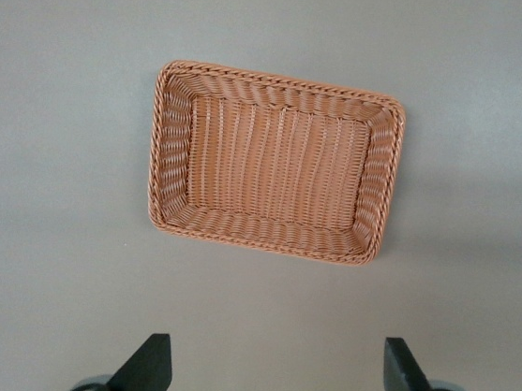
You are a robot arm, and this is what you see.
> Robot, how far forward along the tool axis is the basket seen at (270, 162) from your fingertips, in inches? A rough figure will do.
16 inches
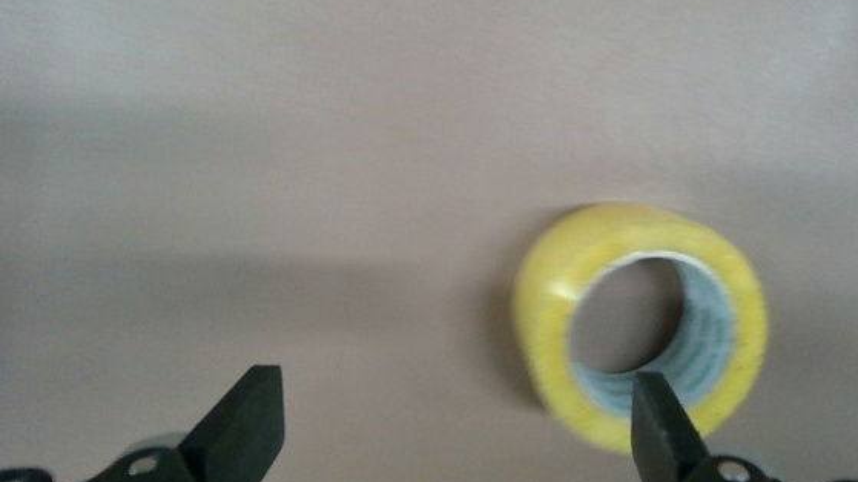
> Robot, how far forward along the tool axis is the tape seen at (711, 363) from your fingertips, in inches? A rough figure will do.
5 inches
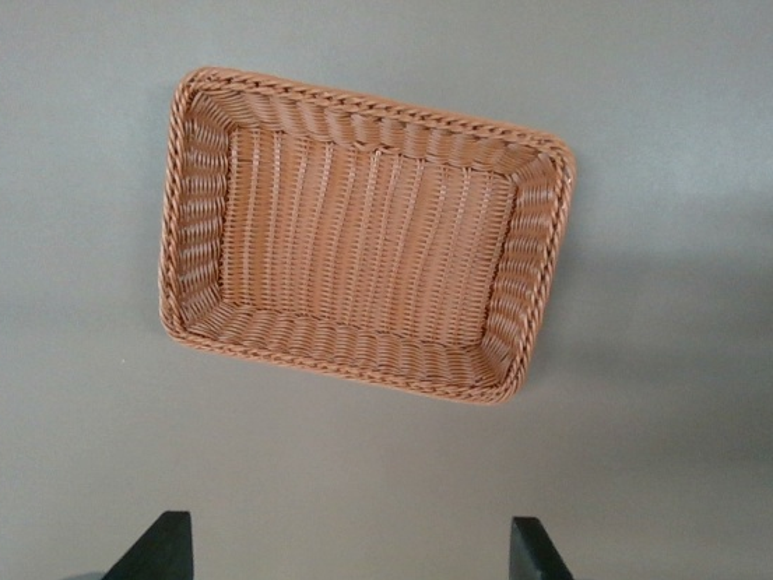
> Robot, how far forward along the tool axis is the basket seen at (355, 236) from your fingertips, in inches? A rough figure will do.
15 inches
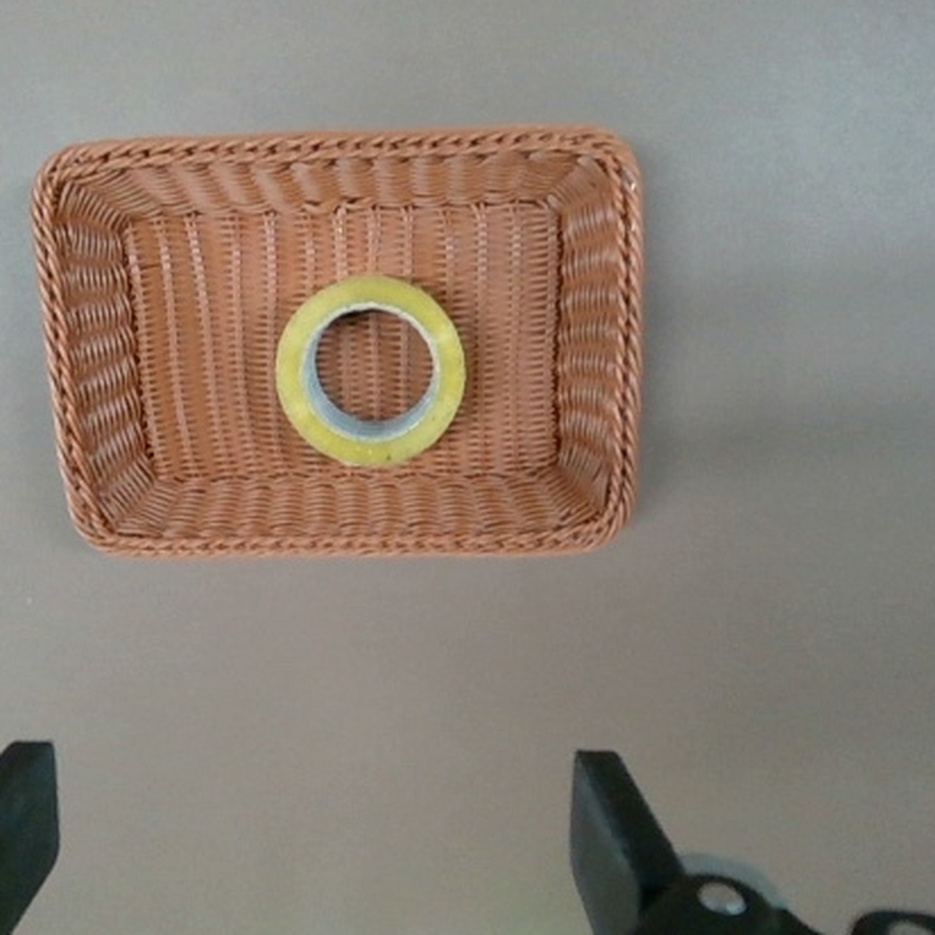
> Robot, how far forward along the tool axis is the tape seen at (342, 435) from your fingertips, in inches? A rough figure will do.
15 inches
